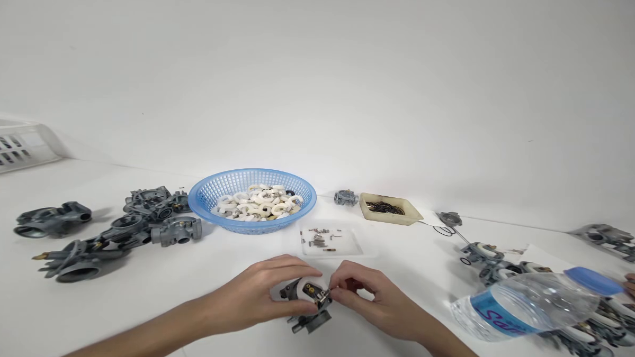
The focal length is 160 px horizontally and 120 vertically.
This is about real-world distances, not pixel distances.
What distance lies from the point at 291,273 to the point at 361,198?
16.21 inches

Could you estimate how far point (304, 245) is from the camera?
37.3 cm

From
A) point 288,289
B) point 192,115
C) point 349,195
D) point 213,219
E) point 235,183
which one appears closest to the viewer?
point 288,289

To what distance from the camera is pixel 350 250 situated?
384mm

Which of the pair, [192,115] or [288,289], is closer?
[288,289]

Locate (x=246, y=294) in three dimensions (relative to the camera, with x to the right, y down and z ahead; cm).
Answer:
(-8.2, 17.6, 18.6)

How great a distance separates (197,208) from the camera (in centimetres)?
31.0

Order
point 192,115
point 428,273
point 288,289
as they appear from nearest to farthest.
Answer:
point 288,289
point 428,273
point 192,115

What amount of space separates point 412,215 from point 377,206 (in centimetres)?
10.7

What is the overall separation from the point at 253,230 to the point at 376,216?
0.343m

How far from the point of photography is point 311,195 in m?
0.427

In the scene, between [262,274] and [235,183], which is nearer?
[262,274]

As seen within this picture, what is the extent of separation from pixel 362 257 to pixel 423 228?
0.953ft

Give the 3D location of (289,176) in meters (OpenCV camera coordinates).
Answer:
(-0.088, -0.010, 0.512)

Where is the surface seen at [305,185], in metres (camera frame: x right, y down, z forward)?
(-0.034, 0.025, 0.472)

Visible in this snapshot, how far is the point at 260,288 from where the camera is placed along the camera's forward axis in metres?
0.190

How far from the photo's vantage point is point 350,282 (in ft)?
0.850

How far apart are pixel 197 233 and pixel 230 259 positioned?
3.82 inches

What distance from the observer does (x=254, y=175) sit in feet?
1.673

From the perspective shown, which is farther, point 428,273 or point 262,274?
point 428,273

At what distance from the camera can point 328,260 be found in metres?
0.336

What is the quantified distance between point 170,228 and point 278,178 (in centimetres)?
29.5

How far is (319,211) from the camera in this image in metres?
0.507
